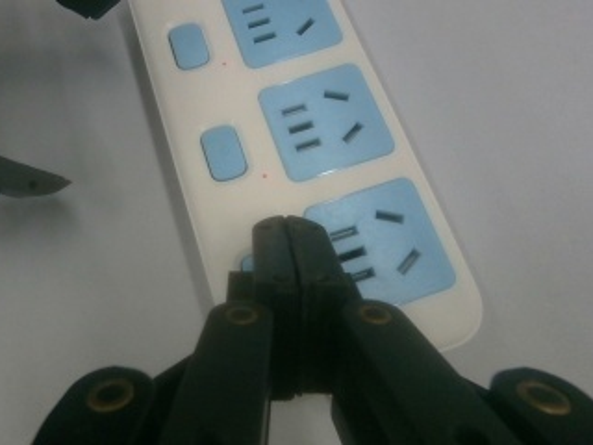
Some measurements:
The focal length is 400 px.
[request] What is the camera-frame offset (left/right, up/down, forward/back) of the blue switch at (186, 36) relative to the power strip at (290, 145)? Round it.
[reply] 3 centimeters left, then 4 centimeters up, then 1 centimeter forward
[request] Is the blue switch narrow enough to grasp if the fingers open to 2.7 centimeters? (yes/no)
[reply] yes
